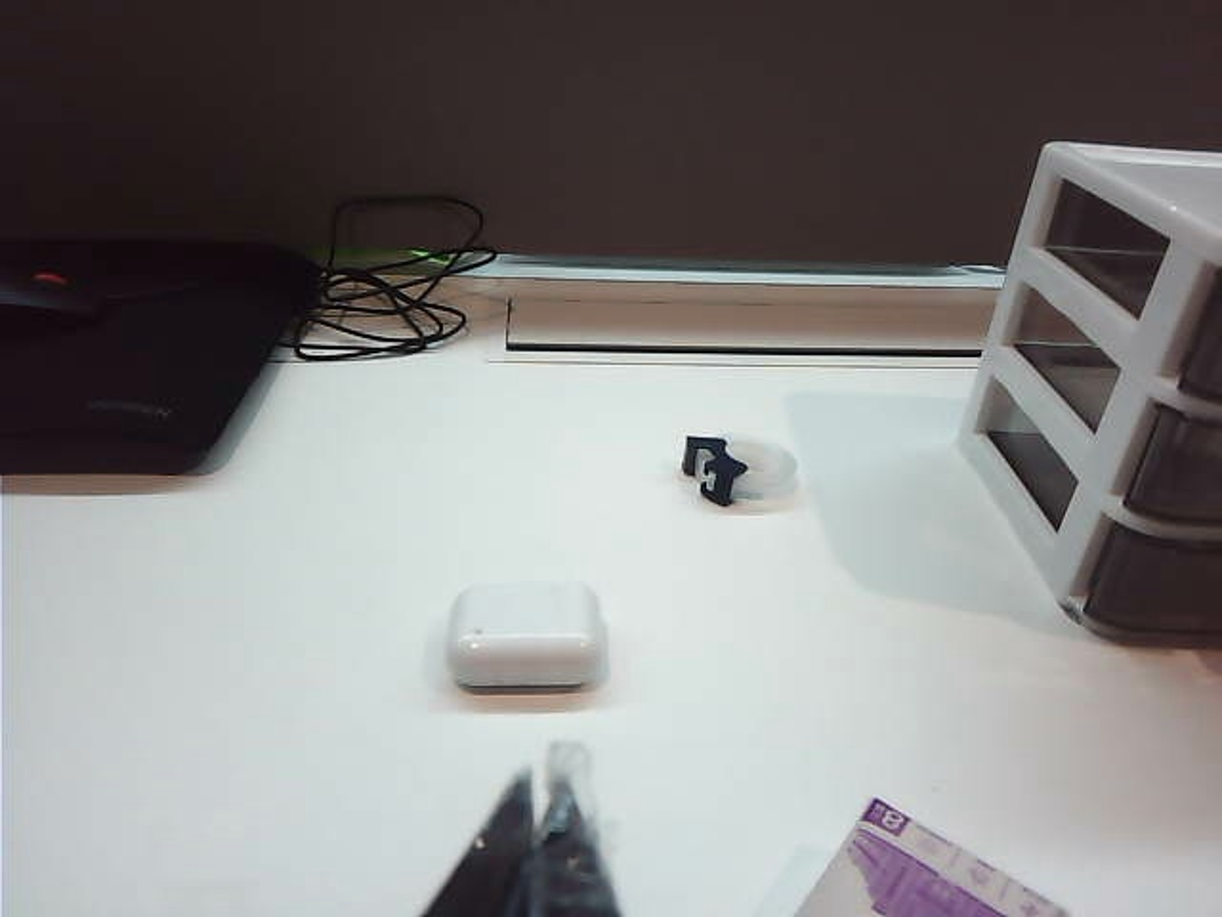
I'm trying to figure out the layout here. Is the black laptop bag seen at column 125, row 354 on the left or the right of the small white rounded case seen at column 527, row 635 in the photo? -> left
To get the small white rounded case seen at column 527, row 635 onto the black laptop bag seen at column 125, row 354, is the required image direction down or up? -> up
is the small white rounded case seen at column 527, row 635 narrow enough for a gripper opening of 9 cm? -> yes
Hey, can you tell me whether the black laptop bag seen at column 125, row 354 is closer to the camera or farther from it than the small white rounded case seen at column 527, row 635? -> farther
